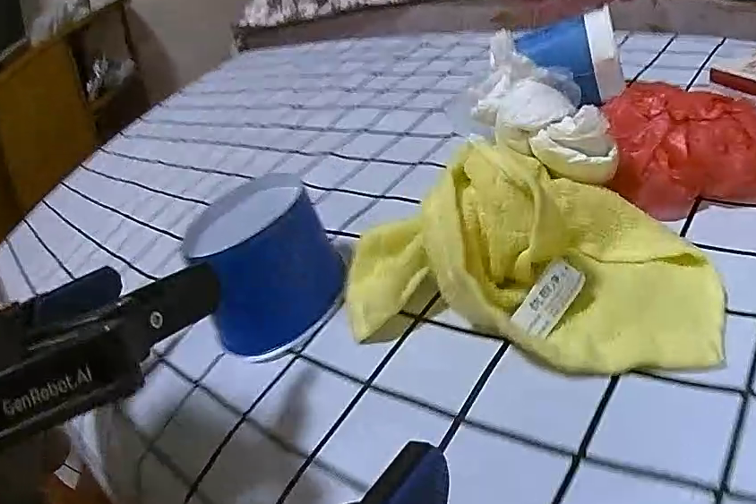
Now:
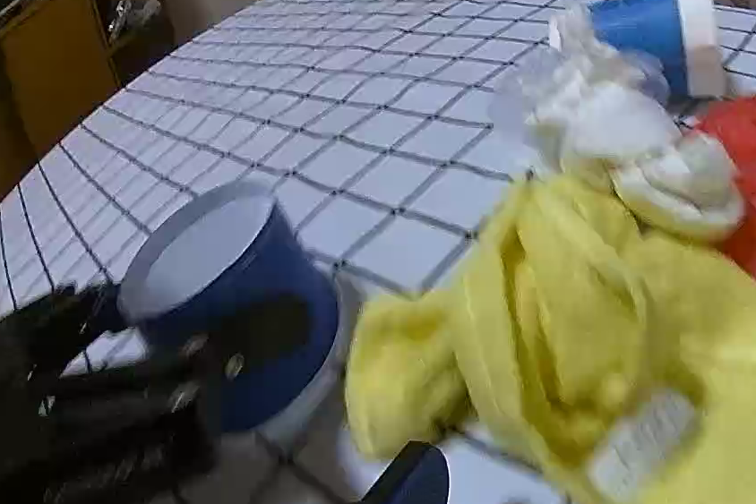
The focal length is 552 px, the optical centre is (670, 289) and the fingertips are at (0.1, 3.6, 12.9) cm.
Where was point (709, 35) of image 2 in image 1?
[610, 49]
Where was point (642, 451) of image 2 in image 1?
[546, 301]
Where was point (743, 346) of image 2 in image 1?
[624, 247]
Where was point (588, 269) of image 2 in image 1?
[505, 178]
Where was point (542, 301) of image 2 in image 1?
[478, 201]
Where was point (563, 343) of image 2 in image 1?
[491, 226]
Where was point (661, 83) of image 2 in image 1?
[573, 87]
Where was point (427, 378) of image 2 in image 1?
[405, 272]
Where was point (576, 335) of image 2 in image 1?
[498, 217]
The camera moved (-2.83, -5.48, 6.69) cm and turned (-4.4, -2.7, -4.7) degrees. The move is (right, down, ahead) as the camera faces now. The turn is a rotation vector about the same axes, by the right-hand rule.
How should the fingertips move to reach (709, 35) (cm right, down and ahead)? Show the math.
Same point in image 1: (610, 49)
Lens distortion: too large to triangulate
Depth ≈ 24.5 cm
Right of the camera ≈ 1.9 cm
Down from the camera ≈ -12.2 cm
From the fingertips = (right, down, depth) − fingertips = (1.9, -12.2, 24.5) − (0.1, 3.6, 12.9) = (1.8, -15.8, 11.6) cm
Between the fingers? no
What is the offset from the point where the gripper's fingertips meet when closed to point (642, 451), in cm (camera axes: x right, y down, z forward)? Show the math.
Same point in image 1: (546, 301)
Lens distortion: small
Without the rotation = (546, 301) rotated by (4.4, 2.7, 4.7) degrees = (574, 250)
Parallax in y = 250 − 451 = -201 px
Pixels from centre = 250 − 289 = -39 px
Depth = (focal length × move down − pixels from centre × move ahead) ÷ parallax = (552 × (-5.48) − (-39) × 6.69) ÷ (-201) = (-3024.96 − (-260.91)) ÷ (-201) = -2764.05 ÷ (-201) = 13.8 cm
Right of the camera ≈ -0.7 cm
Down from the camera ≈ 4.2 cm
From the fingertips = (right, down, depth) − fingertips = (-0.7, 4.2, 13.8) − (0.1, 3.6, 12.9) = (-0.8, 0.6, 0.9) cm
Between the fingers? maybe
